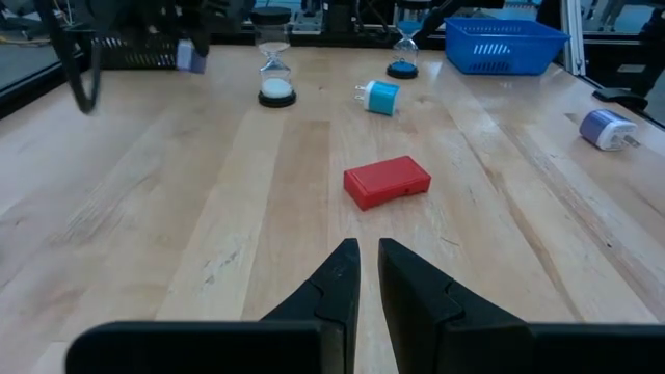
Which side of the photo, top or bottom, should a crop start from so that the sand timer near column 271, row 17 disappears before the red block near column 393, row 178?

top

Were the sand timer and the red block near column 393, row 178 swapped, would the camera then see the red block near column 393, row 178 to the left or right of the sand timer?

left

